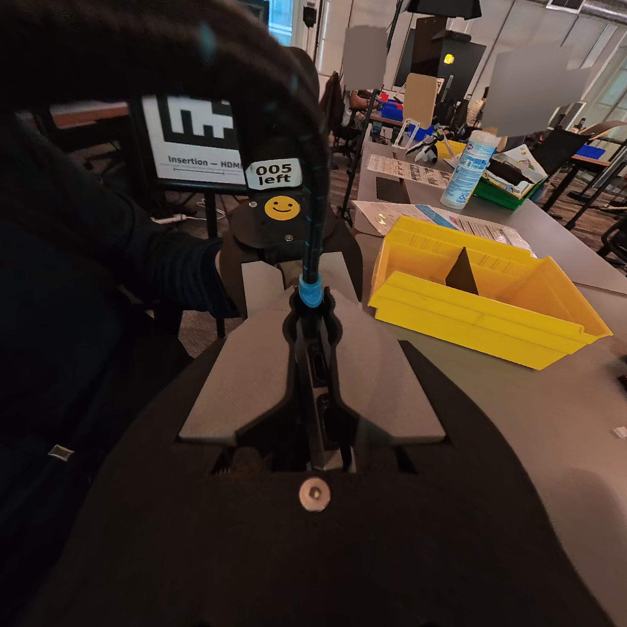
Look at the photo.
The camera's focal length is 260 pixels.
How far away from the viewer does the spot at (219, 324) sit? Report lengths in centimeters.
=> approximately 95.0 centimeters
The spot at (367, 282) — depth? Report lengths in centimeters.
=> approximately 50.6 centimeters
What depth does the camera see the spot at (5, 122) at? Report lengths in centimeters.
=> approximately 24.3 centimeters
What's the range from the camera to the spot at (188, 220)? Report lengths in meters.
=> approximately 1.906 meters
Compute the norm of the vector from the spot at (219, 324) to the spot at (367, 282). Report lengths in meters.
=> approximately 0.635 meters
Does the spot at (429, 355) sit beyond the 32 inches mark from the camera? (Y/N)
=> N
